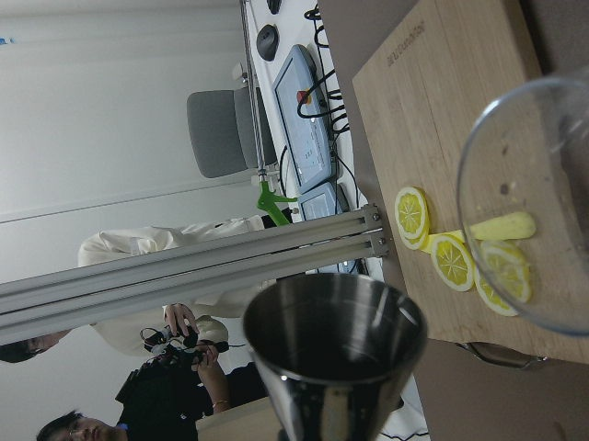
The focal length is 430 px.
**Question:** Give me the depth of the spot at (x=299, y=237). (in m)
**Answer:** The camera is 0.533 m from the spot at (x=299, y=237).

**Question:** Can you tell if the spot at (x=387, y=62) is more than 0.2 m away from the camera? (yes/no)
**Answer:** Yes

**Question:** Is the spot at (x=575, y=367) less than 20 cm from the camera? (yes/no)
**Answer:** No

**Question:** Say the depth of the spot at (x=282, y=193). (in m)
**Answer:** The depth is 1.349 m.

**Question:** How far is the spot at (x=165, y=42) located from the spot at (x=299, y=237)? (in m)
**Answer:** Around 2.333 m, point to point.

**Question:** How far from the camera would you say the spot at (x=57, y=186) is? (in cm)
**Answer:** Around 228.7 cm.

